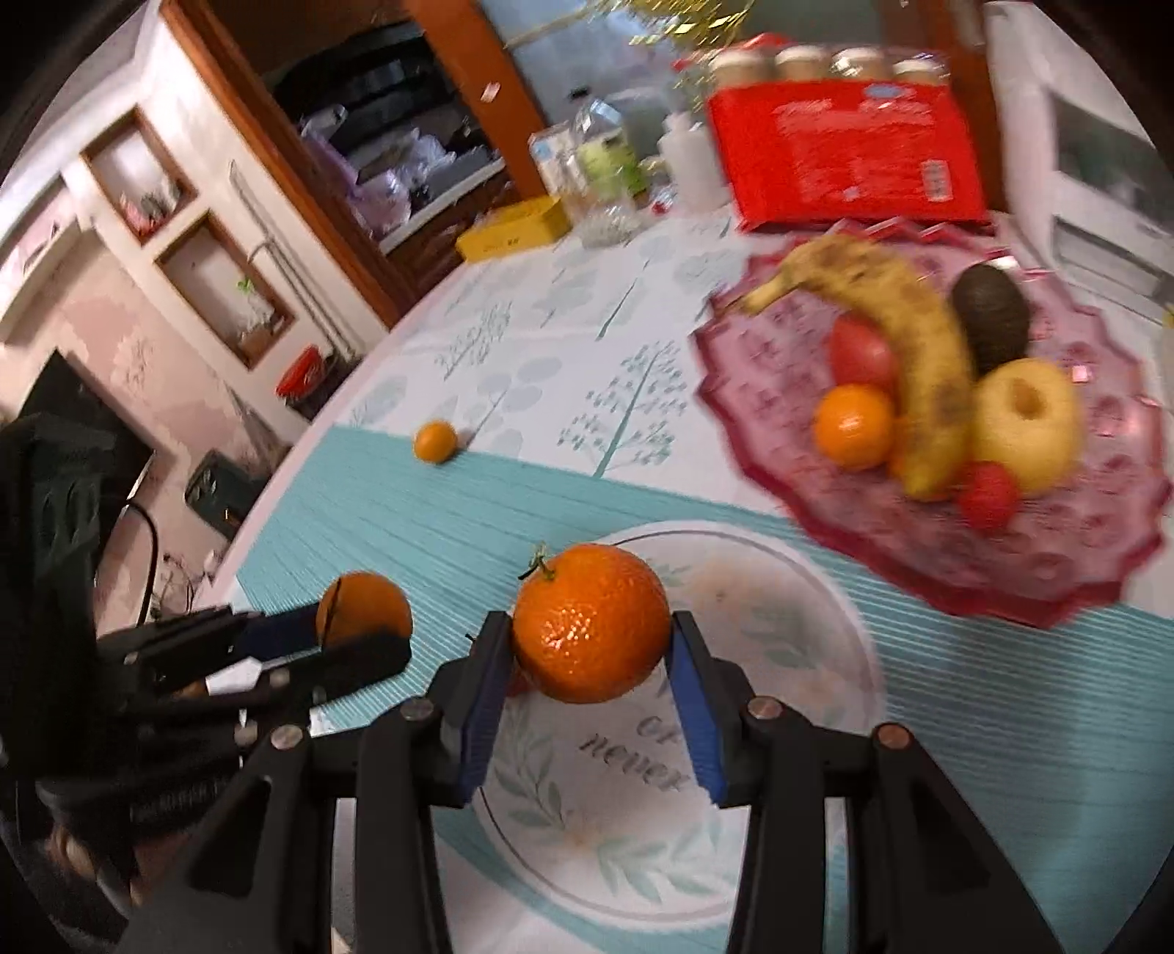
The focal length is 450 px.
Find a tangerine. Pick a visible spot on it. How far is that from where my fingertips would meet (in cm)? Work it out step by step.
Where the fingertips would meet: pixel (592, 628), depth ~ 12.9 cm
Tangerine: pixel (593, 624), depth ~ 10.2 cm
Forward = object depth - fingertip depth = 10.2 - 12.9 = -2.7 cm
Right of the fingertips ~ 0.0 cm
Down from the fingertips ~ -0.9 cm
Total distance = sqrt(forward**2 + right**2 + down**2) = sqrt((-2.7)**2 + 0.0**2 + (-0.9)**2) = 2.8 cm
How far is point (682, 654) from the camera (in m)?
0.105
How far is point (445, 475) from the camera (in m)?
0.339
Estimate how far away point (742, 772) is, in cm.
6.7
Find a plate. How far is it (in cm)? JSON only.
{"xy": [588, 803], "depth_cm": 17.2}
